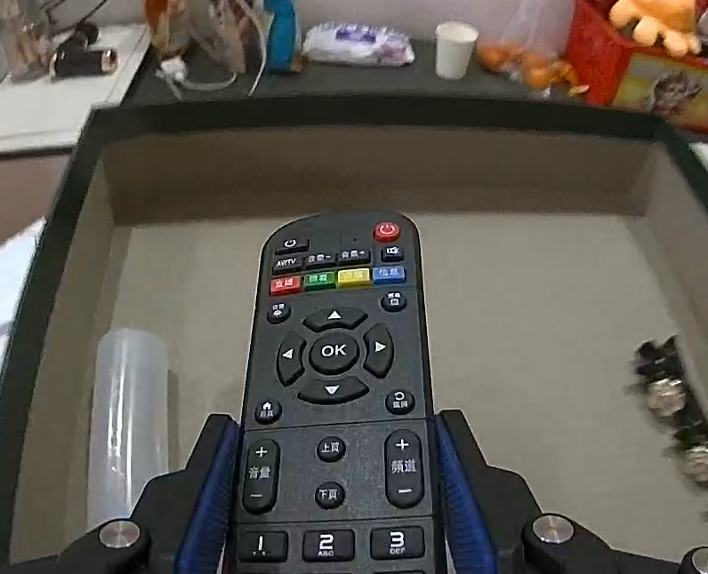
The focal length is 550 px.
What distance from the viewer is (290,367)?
121 mm

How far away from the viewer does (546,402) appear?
0.197 m

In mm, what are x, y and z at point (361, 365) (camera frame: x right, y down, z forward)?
(2, 17, 121)

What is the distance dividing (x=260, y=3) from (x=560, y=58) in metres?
0.610

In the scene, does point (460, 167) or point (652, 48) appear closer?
point (460, 167)

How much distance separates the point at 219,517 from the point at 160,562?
2.2cm

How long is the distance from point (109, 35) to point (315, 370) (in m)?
1.040

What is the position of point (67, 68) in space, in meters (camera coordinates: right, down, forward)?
(-0.491, -0.379, 0.799)

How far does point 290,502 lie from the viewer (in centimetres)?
10.1

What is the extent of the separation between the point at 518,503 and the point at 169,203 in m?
0.205

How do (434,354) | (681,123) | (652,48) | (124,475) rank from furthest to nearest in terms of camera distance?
(681,123) > (652,48) > (434,354) > (124,475)

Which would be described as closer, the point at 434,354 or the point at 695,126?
the point at 434,354

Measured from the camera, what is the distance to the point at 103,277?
21.0 cm

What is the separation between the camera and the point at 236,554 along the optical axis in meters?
0.096

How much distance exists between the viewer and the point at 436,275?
0.761ft

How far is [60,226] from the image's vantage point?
0.173 meters

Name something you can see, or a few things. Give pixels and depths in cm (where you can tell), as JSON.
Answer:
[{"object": "remote control", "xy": [334, 467], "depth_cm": 10.5}, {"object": "clear tube", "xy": [127, 414]}, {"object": "hair clip", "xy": [695, 441], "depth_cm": 17.6}, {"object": "tray", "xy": [521, 121], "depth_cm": 23.7}]

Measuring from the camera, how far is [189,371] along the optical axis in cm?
19.4
